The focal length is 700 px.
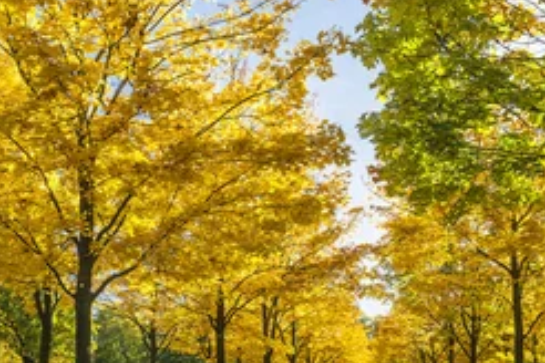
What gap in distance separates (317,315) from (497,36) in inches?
862

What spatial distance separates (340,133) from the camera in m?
12.1

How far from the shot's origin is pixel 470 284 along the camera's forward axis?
23.9m

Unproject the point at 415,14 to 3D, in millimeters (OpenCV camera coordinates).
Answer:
(2608, -3032, 12447)

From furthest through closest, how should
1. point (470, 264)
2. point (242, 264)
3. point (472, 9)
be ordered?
1. point (470, 264)
2. point (242, 264)
3. point (472, 9)

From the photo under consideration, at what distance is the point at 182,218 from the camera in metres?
12.7

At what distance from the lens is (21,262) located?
15.3m

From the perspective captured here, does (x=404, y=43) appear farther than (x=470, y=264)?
No

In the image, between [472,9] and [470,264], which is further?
[470,264]

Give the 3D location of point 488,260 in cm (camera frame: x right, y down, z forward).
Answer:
(732, 265, 2309)

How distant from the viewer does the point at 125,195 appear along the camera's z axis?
12915 millimetres

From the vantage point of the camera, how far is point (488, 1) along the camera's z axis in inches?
523

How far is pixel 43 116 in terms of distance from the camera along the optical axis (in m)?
10.9

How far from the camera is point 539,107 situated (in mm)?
12125

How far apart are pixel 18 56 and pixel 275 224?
5180mm

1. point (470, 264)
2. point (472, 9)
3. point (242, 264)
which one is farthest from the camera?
point (470, 264)

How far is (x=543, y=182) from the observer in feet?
65.5

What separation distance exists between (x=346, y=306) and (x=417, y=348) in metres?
22.2

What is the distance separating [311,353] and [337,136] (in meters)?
42.4

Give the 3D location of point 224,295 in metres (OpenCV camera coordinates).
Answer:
(-1.48, 3.76, 23.73)

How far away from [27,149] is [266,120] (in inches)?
165

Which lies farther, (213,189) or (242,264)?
(242,264)

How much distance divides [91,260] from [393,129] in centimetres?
604
